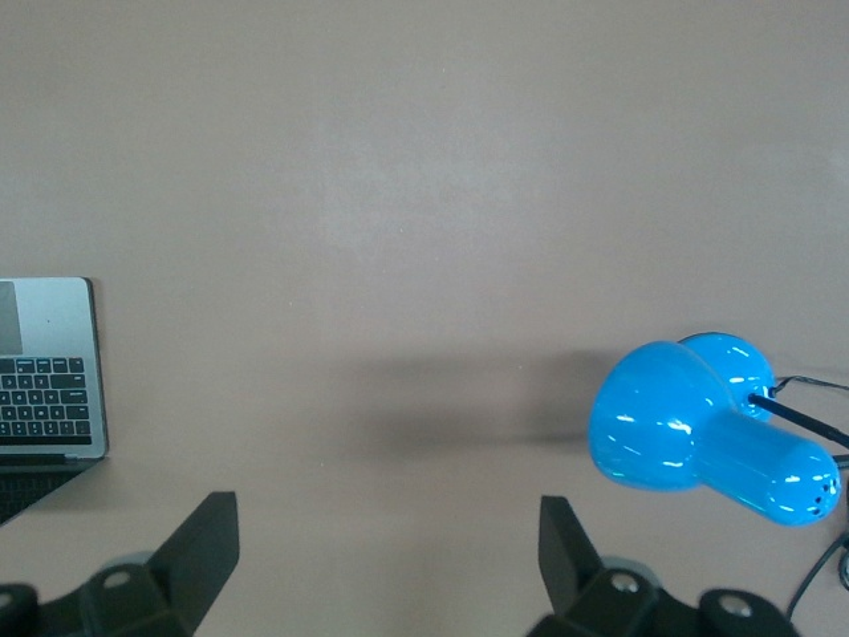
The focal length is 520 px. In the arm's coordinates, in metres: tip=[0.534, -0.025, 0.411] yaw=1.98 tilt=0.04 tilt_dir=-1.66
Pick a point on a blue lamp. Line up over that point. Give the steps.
Blue lamp: pixel (677, 424)
Where the gripper would land: (429, 338)
Offset right in the image ≈ 0.172 m
Offset up in the image ≈ -0.029 m
Image right, in the arm's axes = (cos(yaw), sin(yaw)) = (cos(1.98), sin(1.98)) = (-0.398, 0.917)
Image up, in the arm's axes = (-sin(yaw), cos(yaw)) = (-0.917, -0.398)
Move = offset right × image right + offset up × image up = 0.172 × (-0.398, 0.917) + (-0.029) × (-0.917, -0.398) = (-0.042, 0.169) m
Target = tip + move = (0.534, -0.025) + (-0.042, 0.169) = (0.492, 0.144) m
Length of the move = √((-0.042)² + 0.169²) = 0.174 m
Lined up before moving (within 0.02 m)? 0.174 ≥ 0.02, so no
